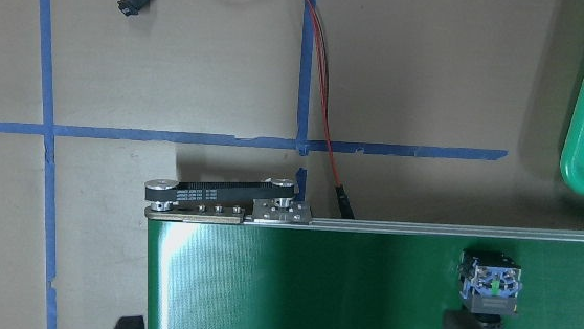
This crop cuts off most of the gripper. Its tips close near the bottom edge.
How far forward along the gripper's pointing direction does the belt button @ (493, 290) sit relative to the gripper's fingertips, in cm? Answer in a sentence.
Only counting the approach direction, the belt button @ (493, 290) is forward of the fingertip plane by 19.6 centimetres.
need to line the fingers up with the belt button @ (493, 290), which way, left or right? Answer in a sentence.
Horizontally, the belt button @ (493, 290) is offset from the gripper to the right.
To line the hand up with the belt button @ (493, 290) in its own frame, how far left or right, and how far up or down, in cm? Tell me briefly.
It's 16.6 centimetres to the right and 7.0 centimetres down.
